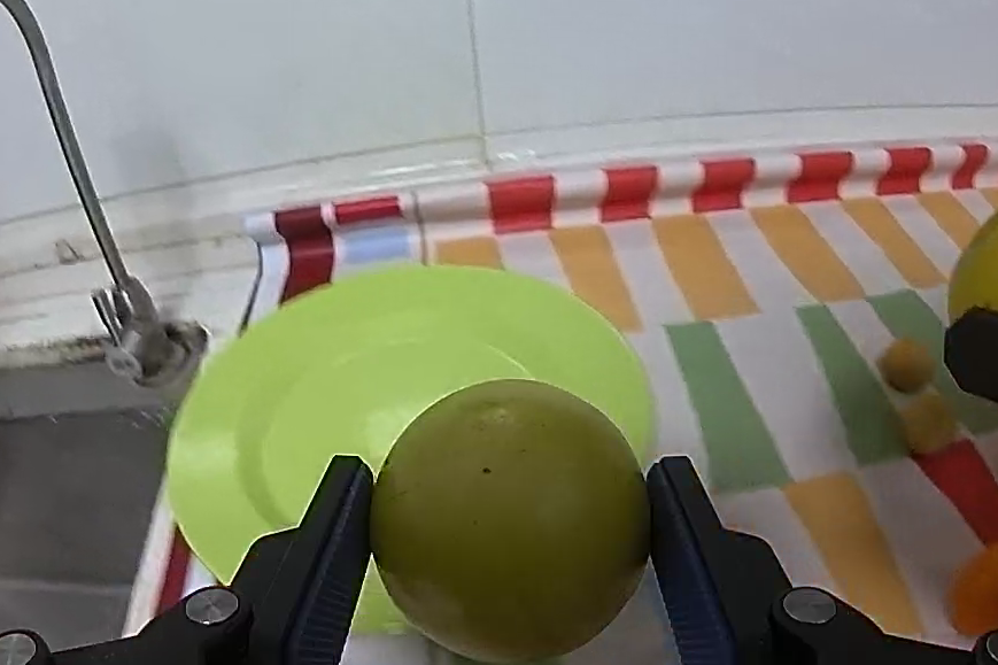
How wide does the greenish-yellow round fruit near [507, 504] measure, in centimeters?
4.4cm
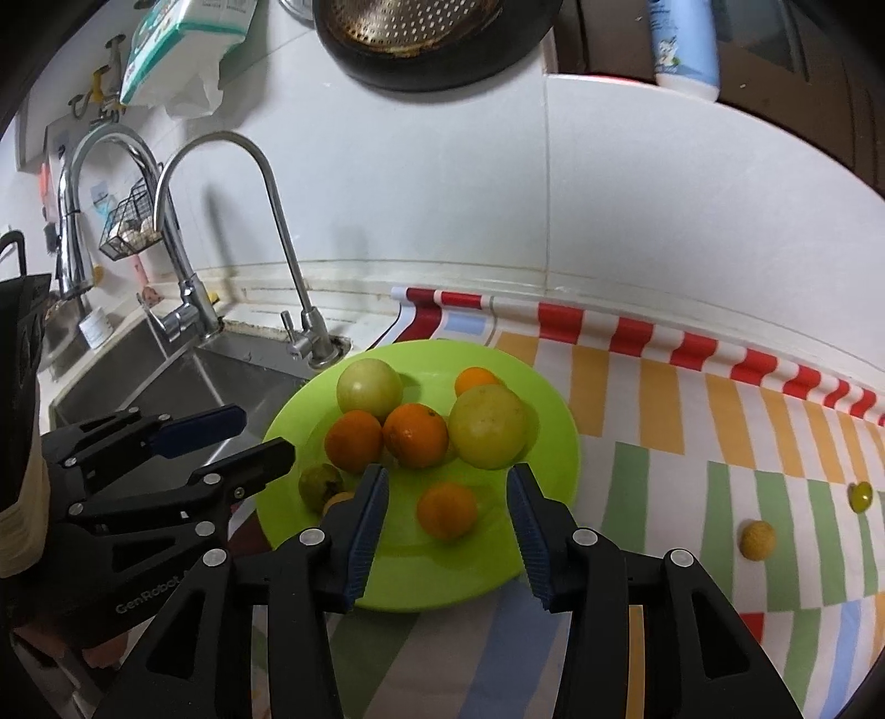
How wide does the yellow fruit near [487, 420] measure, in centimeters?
4.7cm
